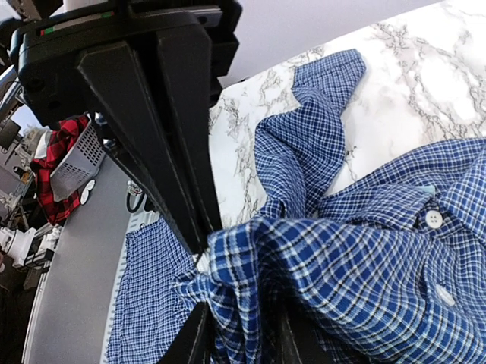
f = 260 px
Were the white button @ [434, 219] dragged directly toward the gripper, would it drift right or left in this view?

left

After spinning the image half a turn, is the garment @ [150, 315] on the left-hand side?

no

Is the garment @ [150, 315]'s pixel x-coordinate greater than half the image width?

no

